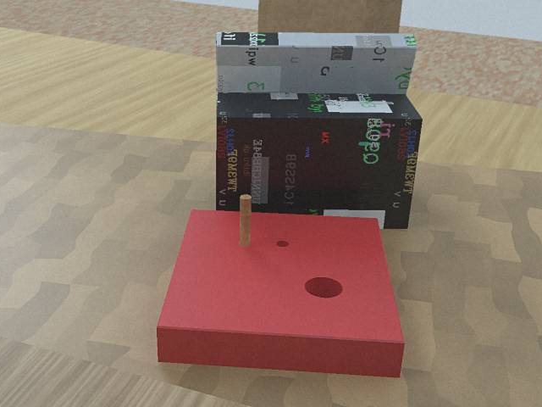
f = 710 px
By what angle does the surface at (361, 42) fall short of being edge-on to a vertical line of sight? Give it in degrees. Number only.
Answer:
67
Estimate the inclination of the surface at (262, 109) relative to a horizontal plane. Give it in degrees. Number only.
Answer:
0
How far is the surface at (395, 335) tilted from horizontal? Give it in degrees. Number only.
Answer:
0
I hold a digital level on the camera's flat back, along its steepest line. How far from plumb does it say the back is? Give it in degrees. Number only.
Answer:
26
